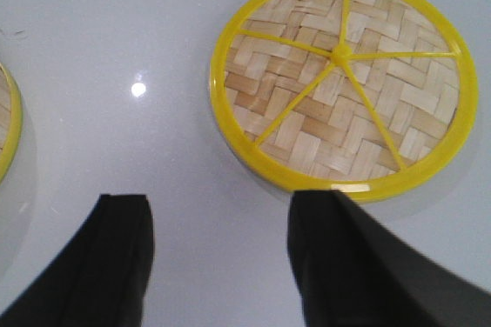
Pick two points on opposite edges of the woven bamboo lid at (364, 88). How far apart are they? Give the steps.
Physical span ≈ 21.7 cm
Endpoints: (212, 66), (475, 104)
Apparent span = √((475 − 212)² + (104 − 66)²) = 266 px
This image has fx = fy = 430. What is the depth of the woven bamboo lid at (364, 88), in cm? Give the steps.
Depth = focal length × physical span / apparent span = 430 × 21.7 / 266 = 35.1 cm
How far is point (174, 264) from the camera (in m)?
0.34
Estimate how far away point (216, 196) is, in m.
0.36
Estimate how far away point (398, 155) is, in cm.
33.1
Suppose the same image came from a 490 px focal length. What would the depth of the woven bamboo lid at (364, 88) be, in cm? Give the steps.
Depth = focal length × physical span / apparent span = 490 × 21.7 / 266 = 40.0 cm
